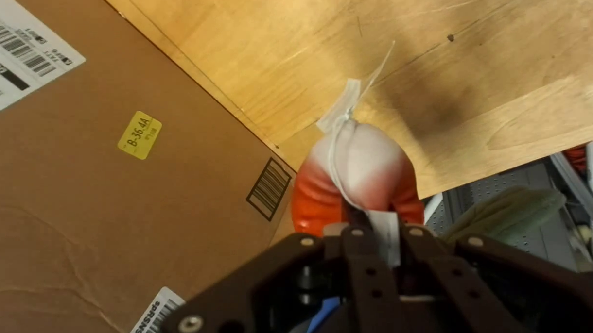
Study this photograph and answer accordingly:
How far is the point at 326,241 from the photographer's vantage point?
128 millimetres

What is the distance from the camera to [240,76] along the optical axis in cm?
38.8

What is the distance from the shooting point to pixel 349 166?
15.4cm

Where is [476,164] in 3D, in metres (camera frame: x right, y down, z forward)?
(0.185, -0.002, 0.364)

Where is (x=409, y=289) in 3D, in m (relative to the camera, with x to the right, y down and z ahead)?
(0.039, 0.043, 0.123)

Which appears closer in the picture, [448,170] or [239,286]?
[239,286]

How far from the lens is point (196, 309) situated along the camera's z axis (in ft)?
0.29

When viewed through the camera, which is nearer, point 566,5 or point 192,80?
point 566,5

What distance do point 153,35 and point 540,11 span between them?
14.21 inches

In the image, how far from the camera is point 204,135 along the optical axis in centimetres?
38.3

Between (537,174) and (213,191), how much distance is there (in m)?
1.11

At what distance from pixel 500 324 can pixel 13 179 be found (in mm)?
301

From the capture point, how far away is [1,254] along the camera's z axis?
23.1 centimetres

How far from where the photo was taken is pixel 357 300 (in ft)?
0.28

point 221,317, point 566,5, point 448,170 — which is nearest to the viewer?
point 221,317

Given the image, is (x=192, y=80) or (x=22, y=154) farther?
(x=192, y=80)

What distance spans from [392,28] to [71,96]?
0.919 ft

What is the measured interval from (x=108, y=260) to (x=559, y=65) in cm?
38.3

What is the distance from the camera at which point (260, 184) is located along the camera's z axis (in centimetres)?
40.5

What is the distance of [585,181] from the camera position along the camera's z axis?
1190 millimetres

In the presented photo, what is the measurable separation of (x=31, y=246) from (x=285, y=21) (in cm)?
26.9

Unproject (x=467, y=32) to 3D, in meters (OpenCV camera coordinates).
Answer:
(0.140, -0.109, 0.289)

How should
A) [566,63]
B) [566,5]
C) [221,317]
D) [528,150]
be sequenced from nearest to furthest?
[221,317]
[566,5]
[566,63]
[528,150]
